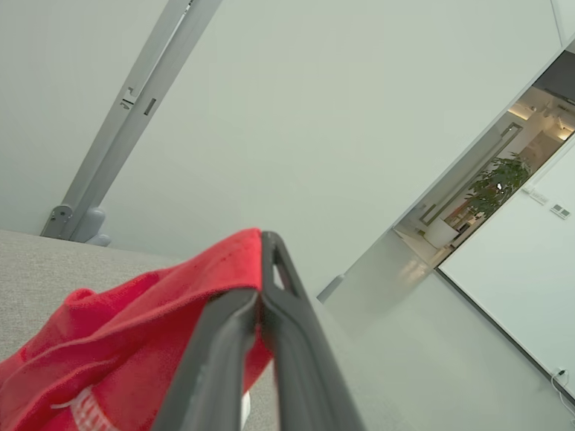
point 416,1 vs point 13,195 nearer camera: point 13,195
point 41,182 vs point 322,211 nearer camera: point 41,182
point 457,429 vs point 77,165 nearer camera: point 77,165
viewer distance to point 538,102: 374.5 cm
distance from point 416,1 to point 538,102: 366.6 cm
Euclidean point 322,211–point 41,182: 75.6 cm
